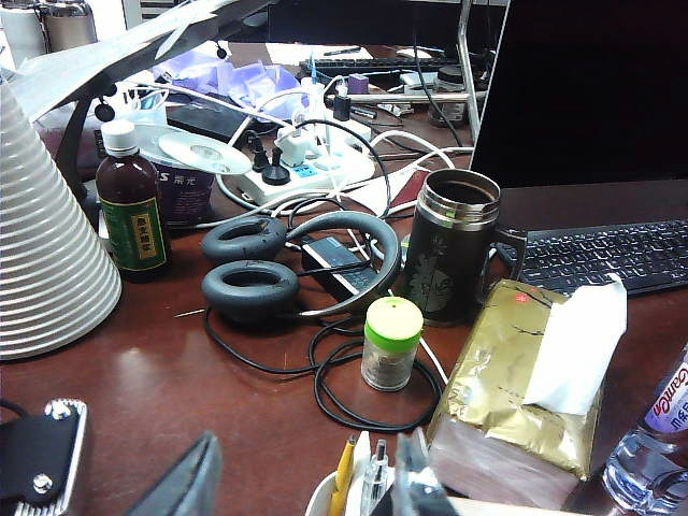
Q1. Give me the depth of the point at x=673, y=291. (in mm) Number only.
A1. 630

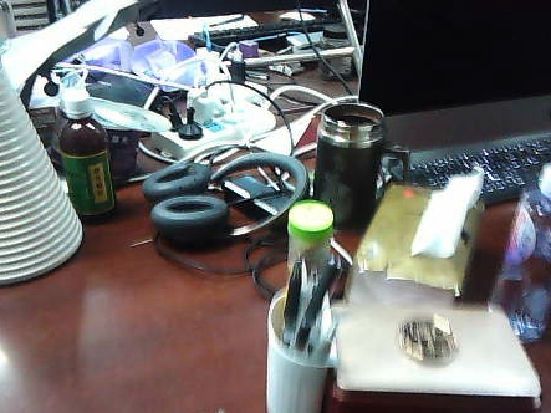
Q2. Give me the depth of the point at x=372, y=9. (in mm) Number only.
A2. 676

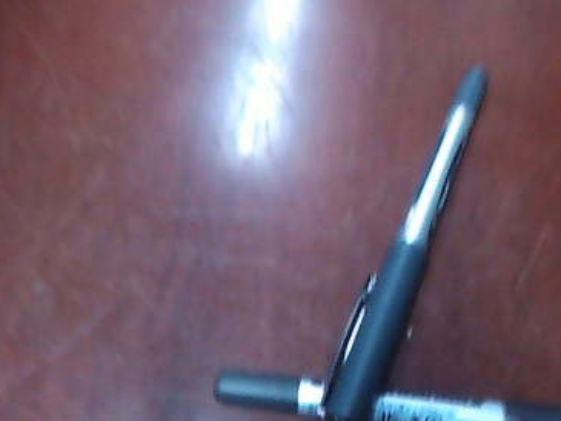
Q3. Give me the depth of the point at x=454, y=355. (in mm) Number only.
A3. 207

